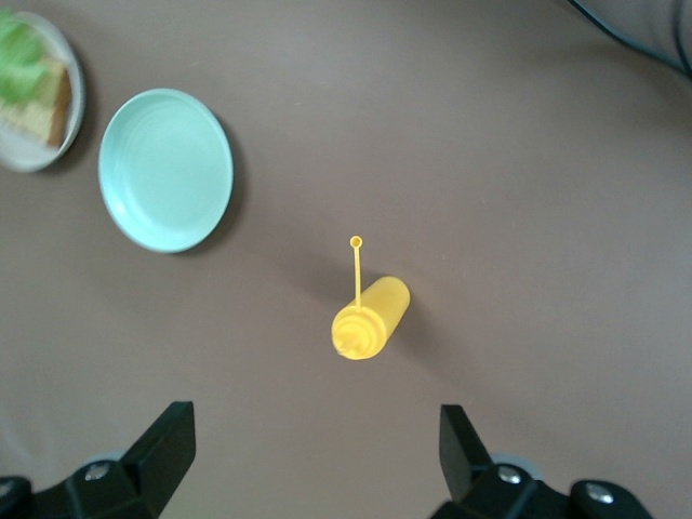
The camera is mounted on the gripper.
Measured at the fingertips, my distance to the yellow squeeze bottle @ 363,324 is 7.1 in.
